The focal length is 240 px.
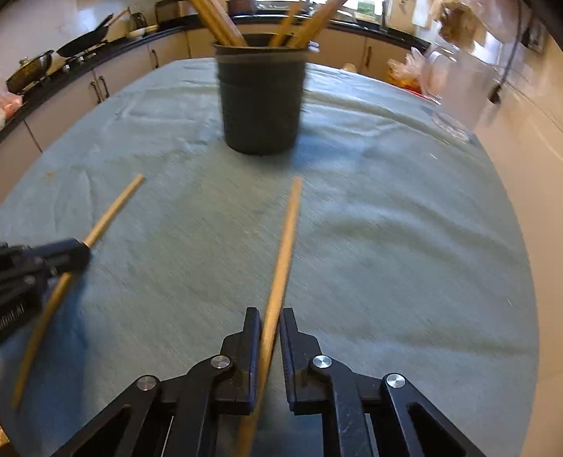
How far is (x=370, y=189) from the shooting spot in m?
0.187

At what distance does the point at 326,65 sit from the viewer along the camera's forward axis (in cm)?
110.2

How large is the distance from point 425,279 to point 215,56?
0.715 ft

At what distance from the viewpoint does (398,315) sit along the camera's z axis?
126mm

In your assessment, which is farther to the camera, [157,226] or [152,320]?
[157,226]

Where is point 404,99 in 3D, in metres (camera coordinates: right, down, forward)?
(0.221, -0.235, 0.343)

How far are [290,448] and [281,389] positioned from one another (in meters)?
0.033

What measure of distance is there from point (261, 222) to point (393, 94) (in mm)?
374

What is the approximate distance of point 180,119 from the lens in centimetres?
24.6

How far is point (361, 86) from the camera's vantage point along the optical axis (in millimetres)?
349

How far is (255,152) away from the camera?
20.1 cm

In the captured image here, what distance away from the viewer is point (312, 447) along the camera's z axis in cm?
8.0

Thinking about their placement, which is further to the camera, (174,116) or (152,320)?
(174,116)

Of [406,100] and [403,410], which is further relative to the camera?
[406,100]

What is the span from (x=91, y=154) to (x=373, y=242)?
311 millimetres

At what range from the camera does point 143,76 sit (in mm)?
391

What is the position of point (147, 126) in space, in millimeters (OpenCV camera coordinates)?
(-159, -130, 240)
